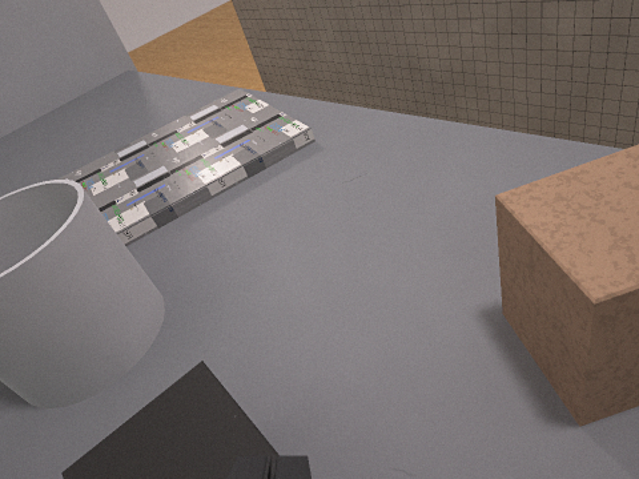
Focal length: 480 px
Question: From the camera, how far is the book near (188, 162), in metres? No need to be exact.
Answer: 0.39 m.

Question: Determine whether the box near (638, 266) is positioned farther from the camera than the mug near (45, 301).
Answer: No.

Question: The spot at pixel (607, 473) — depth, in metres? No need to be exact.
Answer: 0.15 m.

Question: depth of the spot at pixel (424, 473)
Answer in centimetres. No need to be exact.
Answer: 17 cm.

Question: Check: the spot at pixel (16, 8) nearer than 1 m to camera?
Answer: Yes.

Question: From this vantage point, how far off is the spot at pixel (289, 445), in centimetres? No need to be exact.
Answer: 19 cm.

